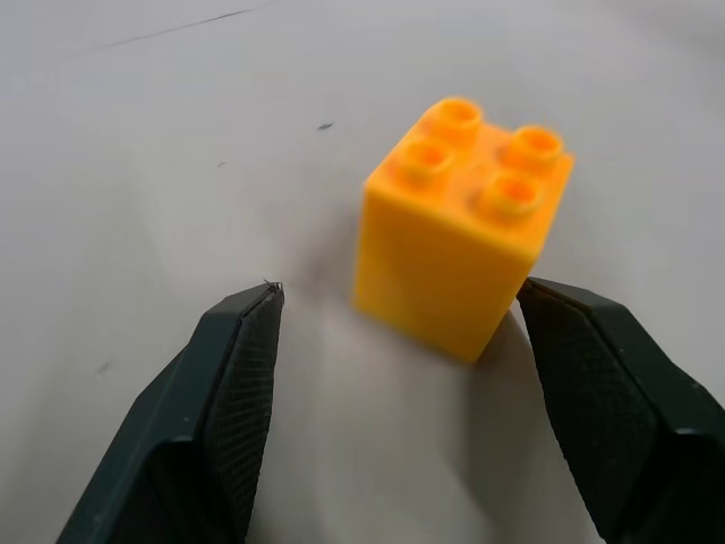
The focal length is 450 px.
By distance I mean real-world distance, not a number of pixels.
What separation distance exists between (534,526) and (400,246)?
5.7cm

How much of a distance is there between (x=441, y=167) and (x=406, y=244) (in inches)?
0.62

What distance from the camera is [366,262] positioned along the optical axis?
0.302ft

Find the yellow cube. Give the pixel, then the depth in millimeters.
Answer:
(460,220), 76 millimeters

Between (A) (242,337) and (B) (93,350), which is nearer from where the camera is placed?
(A) (242,337)

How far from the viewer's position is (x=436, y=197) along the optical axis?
79 mm

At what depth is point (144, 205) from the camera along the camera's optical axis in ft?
0.418

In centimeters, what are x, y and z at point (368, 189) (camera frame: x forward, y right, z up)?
(8.2, 0.1, 1.5)

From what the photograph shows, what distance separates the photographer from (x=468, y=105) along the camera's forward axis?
0.094 meters

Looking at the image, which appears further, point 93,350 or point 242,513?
point 93,350

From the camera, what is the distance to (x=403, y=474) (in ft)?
0.275

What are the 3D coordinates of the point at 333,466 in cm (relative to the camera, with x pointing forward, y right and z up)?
(8.4, -0.5, -3.6)

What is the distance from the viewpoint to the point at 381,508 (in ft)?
0.263

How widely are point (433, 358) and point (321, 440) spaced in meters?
0.031

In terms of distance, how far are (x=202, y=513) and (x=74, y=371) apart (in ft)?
0.169

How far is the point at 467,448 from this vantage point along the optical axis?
0.089m

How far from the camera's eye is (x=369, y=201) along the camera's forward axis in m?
0.083
